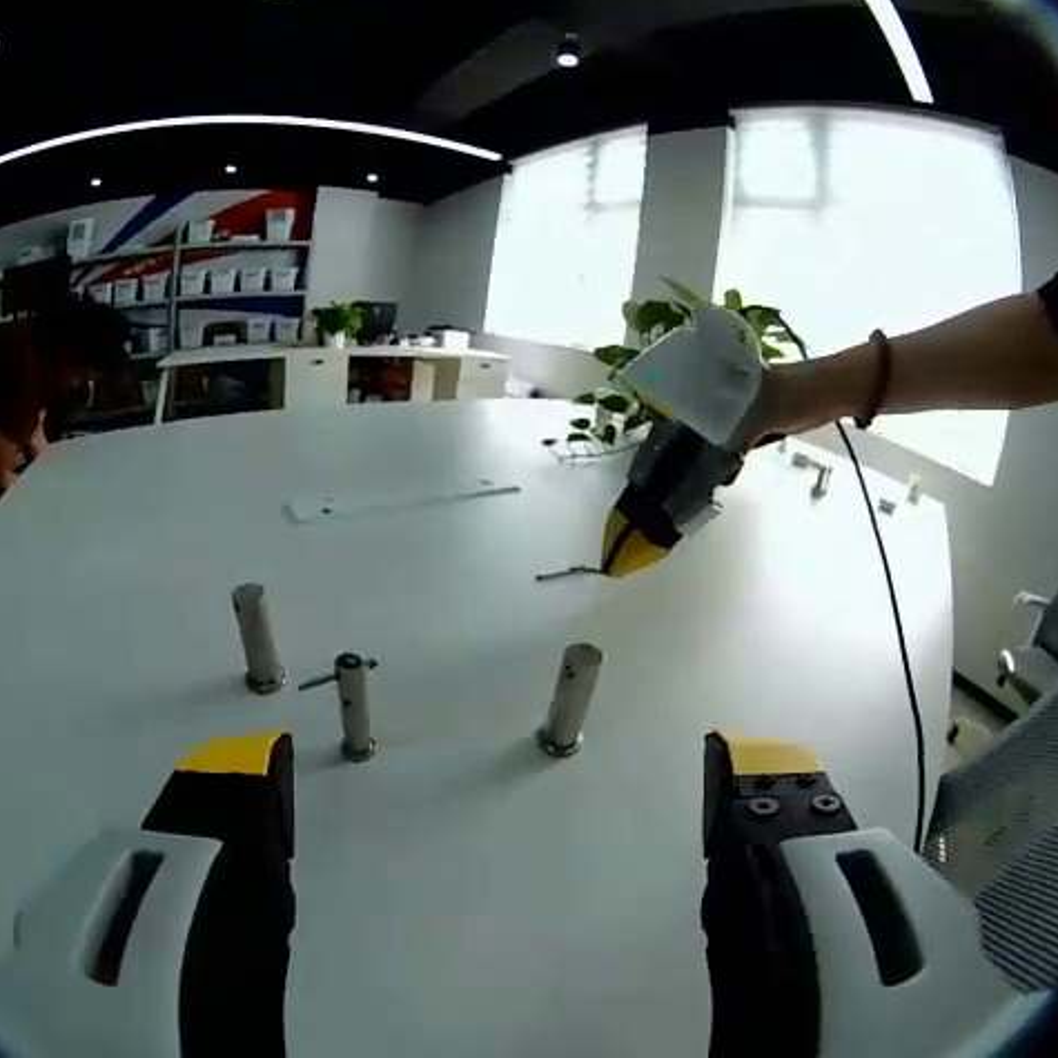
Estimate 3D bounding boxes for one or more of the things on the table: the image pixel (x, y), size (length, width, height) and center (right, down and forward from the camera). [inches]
metal cylinder: [350, 671]; [0.6, 0.3, 2.5]; [-3.2, 3.5, 7.8] in
metal cylinder: [560, 733]; [0.8, 0.5, 2.5]; [0.8, 3.6, 9.0] in

